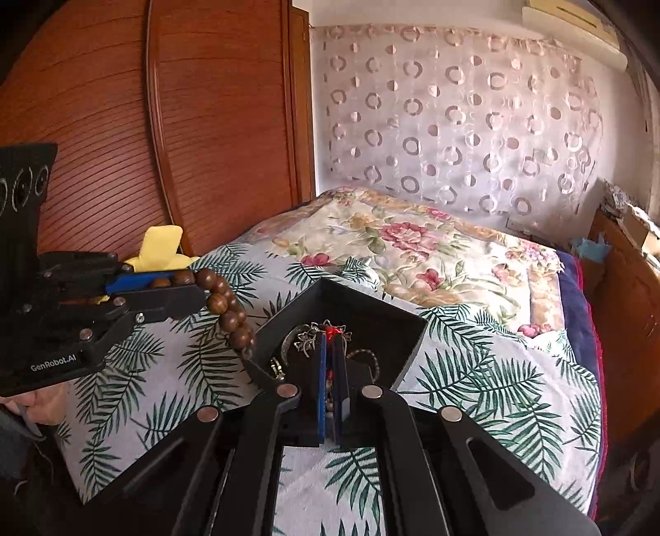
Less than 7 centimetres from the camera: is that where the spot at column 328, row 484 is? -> No
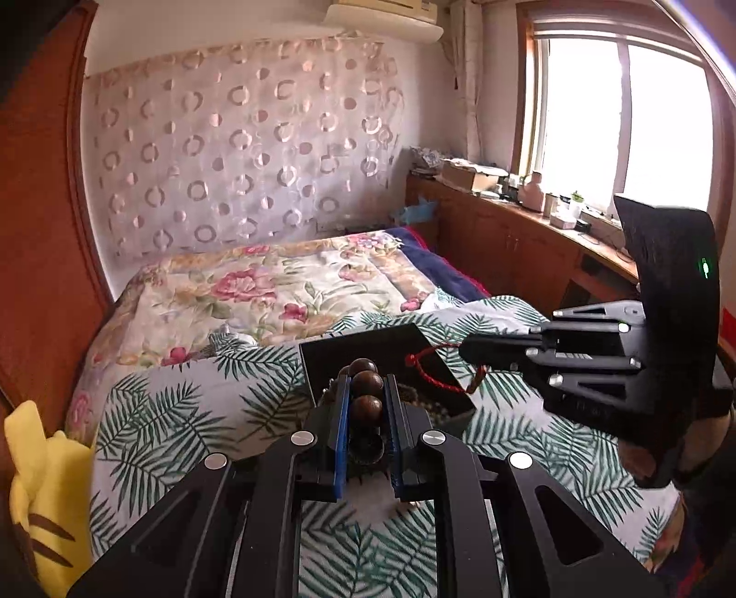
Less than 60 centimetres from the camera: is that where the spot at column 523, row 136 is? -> No
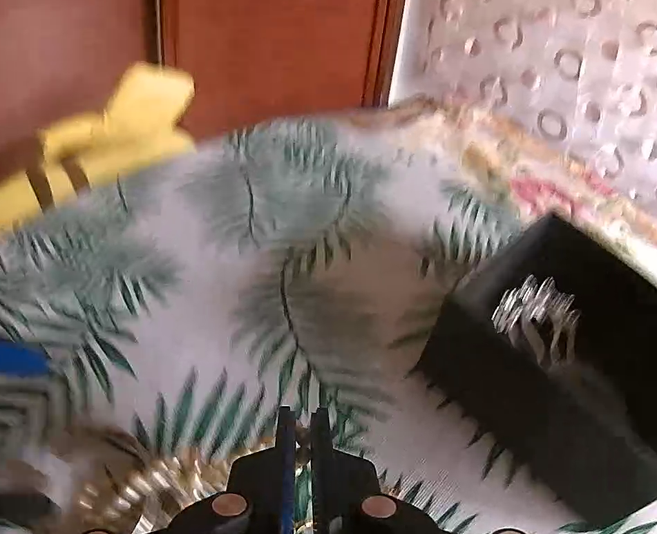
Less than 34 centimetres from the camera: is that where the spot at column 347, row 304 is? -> Yes
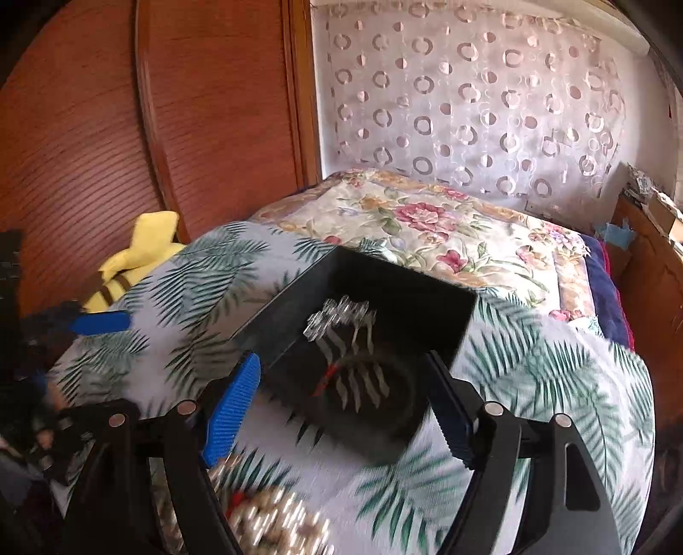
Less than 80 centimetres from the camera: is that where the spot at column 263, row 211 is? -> No
